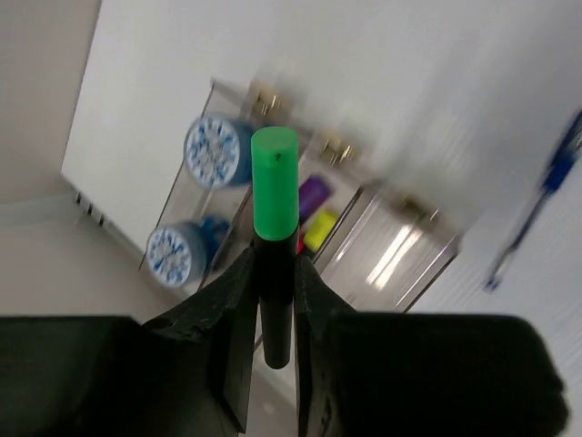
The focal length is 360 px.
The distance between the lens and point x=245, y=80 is 36.0 centimetres.
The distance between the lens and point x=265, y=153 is 10.8 centimetres.
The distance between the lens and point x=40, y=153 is 48.9 centimetres.
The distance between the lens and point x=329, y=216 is 32.6 centimetres.
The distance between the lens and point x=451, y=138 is 28.2 centimetres.
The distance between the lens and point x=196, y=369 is 5.0 centimetres.
